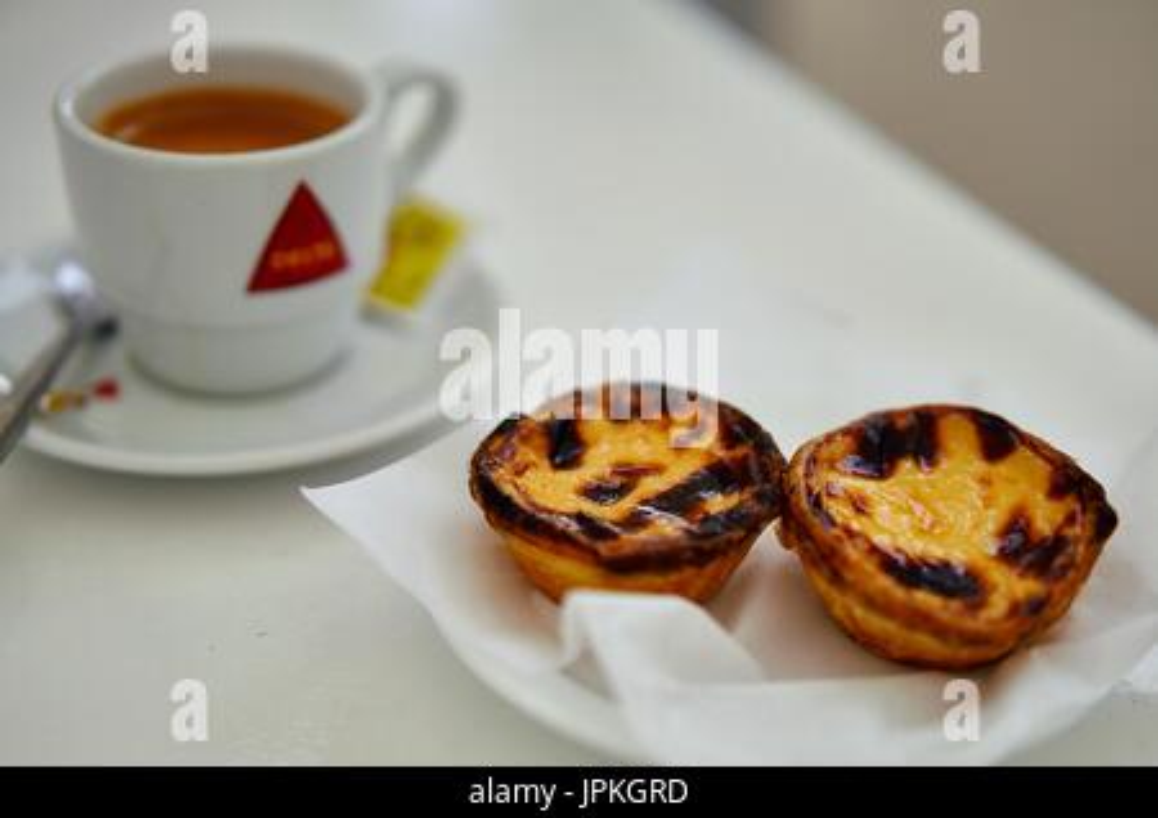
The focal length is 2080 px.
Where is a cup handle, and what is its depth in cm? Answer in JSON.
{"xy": [428, 127], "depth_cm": 53.2}
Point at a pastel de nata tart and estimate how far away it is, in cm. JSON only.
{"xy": [943, 533], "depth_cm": 40.1}
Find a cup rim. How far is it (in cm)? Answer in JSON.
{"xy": [232, 158], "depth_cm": 45.7}
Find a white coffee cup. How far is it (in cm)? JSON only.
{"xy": [235, 217], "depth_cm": 46.2}
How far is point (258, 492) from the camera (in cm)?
45.7
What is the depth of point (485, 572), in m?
0.408
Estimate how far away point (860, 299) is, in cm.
54.6
